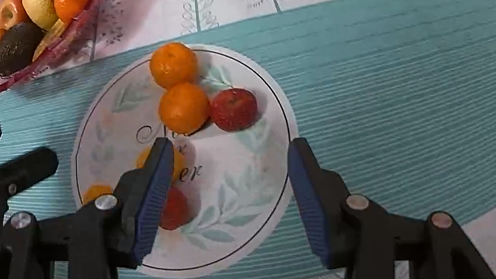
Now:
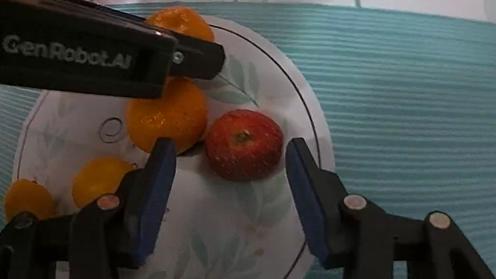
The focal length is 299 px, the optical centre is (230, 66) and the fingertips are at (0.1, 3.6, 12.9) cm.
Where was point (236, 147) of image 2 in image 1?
[230, 106]
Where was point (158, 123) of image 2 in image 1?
[181, 110]
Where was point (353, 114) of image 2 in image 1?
[298, 74]
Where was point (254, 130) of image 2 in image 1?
[239, 94]
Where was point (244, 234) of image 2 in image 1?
[252, 161]
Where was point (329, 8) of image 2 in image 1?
[261, 18]
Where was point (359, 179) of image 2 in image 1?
[315, 127]
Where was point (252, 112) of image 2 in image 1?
[234, 88]
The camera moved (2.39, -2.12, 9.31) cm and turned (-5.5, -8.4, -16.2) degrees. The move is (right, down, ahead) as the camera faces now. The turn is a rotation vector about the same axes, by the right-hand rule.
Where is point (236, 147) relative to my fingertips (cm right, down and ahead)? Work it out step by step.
In image 1: (230, 106)
Lens distortion: small
With the camera's turn undone = (230, 106) rotated by (5.5, 8.4, 16.2) degrees = (266, 82)
Parallax in y = 82 - 147 = -65 px
Pixels from centre = 82 - 66 = 16 px
Depth = (focal length × move down - pixels from centre × move ahead) / parallax = (299 × (-2.12) - 16 × 9.31) / (-65) = (-633.88 - 148.96) / (-65) = -782.84 / (-65) = 12.0 cm
Right of the camera = (x - centre x) × depth / focal length = (236 - 230) × 12.0 / 299 = 0.2 cm
Down from the camera = (y - centre y) × depth / focal length = (147 - 66) × 12.0 / 299 = 3.3 cm
From the fingertips = (right, down, depth) - fingertips = (0.2, 3.3, 12.0) - (0.1, 3.6, 12.9) = (0.1, -0.3, -0.9) cm
Between the fingers? yes
